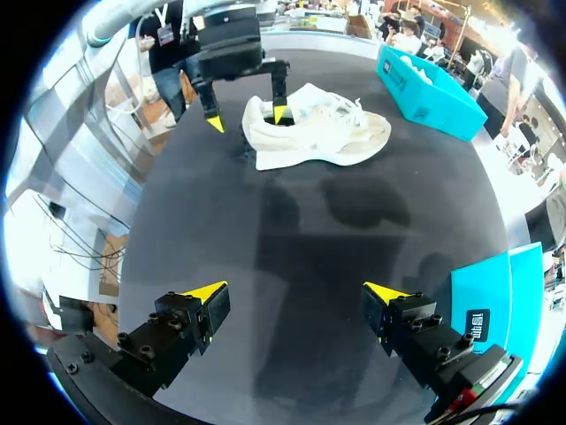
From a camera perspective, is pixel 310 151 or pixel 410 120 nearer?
pixel 310 151

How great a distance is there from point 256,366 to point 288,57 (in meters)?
0.96

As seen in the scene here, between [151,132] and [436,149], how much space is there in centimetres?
229.4

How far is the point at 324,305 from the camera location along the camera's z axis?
9.46 inches

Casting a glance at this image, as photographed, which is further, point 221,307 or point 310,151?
point 310,151

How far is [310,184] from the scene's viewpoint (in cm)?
31.5

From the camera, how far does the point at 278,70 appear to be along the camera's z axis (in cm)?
19.1

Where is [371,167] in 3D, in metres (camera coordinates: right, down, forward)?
(0.148, -0.097, 0.332)

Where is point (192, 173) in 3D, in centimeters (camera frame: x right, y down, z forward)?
(-20.8, -8.8, 32.6)

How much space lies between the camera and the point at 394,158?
1.129 ft

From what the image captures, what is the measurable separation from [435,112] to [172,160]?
0.69 meters

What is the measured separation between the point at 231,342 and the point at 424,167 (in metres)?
0.50

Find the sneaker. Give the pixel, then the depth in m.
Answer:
(327, 136), 0.273 m

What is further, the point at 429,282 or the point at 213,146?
the point at 213,146

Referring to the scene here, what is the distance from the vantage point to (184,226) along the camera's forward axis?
0.930ft

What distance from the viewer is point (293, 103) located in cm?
28.1

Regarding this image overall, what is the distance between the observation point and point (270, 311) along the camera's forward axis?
0.776ft

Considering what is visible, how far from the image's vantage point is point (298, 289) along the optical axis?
0.25 metres
